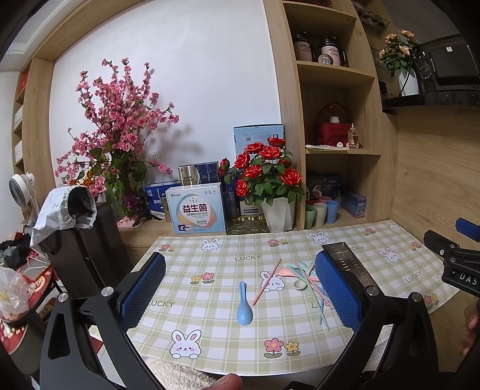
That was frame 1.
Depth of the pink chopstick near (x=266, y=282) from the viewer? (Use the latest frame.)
512 mm.
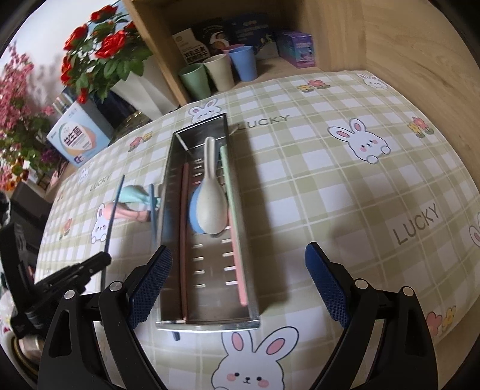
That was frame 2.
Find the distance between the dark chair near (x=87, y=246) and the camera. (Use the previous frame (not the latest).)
558 mm.
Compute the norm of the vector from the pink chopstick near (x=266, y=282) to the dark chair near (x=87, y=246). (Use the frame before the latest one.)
718 mm.
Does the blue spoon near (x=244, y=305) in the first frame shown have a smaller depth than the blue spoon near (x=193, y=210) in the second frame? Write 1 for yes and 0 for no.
0
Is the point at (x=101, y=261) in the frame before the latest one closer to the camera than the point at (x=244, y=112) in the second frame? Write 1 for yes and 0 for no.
0
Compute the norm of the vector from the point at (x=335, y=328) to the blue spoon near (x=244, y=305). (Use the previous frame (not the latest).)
243 mm.
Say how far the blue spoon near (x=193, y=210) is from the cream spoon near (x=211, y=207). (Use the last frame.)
25 mm.
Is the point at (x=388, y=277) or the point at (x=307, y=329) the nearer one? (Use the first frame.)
The point at (x=307, y=329).
